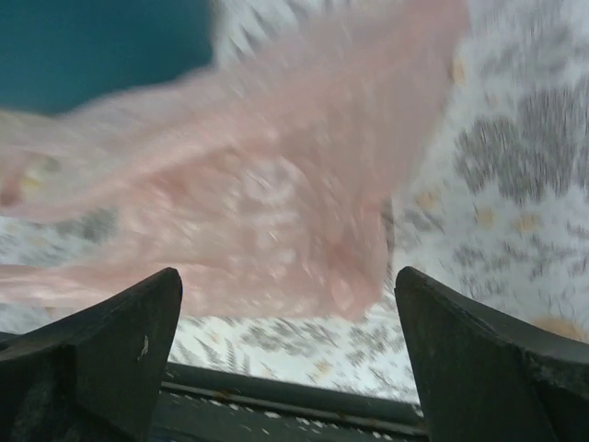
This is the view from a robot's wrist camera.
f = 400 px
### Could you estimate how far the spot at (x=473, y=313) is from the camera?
9.5 cm

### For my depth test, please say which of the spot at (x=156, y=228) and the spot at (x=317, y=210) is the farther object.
The spot at (x=156, y=228)

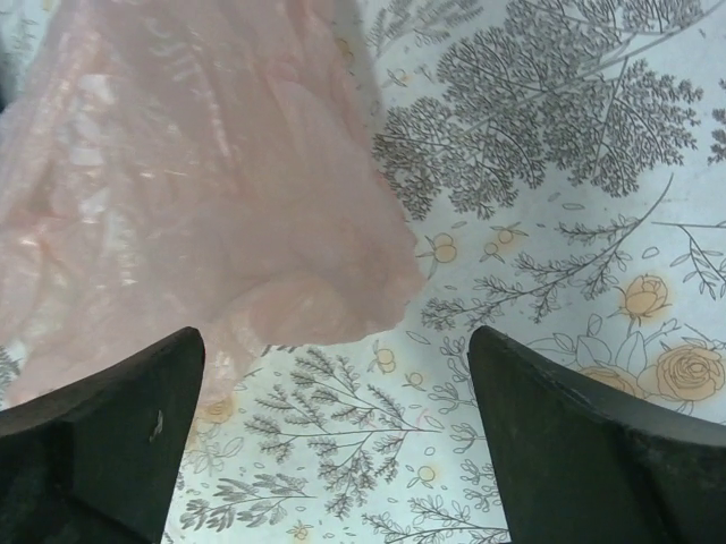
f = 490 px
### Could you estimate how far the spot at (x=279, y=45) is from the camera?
24.2 cm

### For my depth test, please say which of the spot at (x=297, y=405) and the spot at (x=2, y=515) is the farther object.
The spot at (x=297, y=405)

